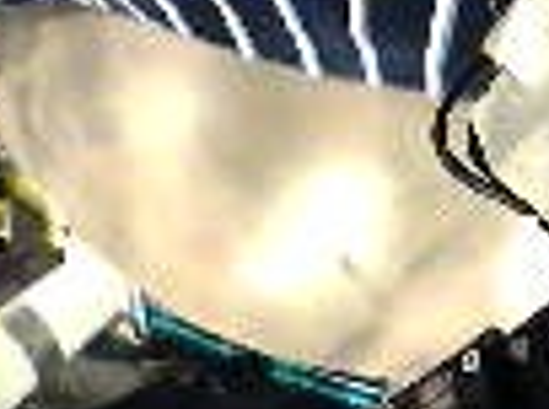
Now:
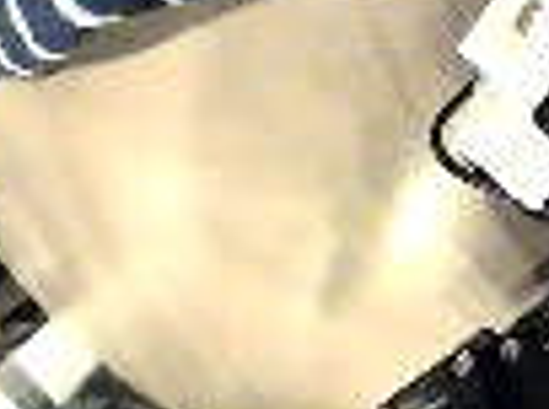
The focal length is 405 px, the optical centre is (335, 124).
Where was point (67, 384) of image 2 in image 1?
[82, 331]
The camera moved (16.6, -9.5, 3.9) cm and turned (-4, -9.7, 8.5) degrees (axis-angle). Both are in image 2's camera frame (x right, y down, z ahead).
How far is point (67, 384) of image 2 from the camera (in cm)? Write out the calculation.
Same point in image 1: (82, 331)
Lens distortion: too large to triangulate
Depth by eye: about 41.5 cm
